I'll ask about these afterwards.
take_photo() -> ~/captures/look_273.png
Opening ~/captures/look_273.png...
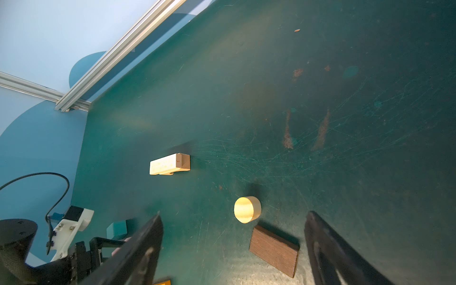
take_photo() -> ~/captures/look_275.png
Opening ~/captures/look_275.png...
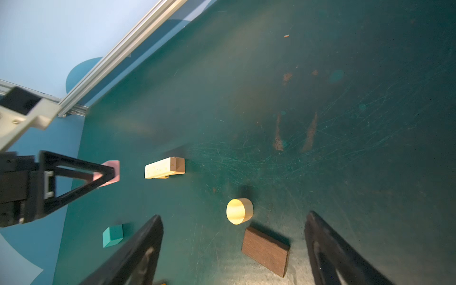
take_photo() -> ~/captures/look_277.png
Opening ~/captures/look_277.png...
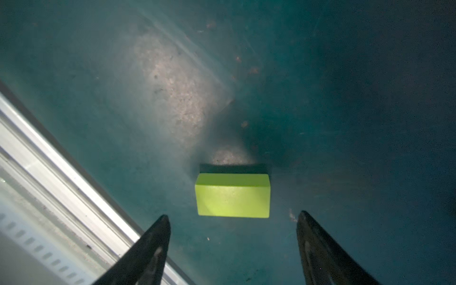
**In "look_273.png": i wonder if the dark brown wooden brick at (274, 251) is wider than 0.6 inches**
yes

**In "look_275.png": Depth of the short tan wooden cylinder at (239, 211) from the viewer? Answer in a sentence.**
The short tan wooden cylinder at (239, 211) lies at roughly 8.8 inches from the camera.

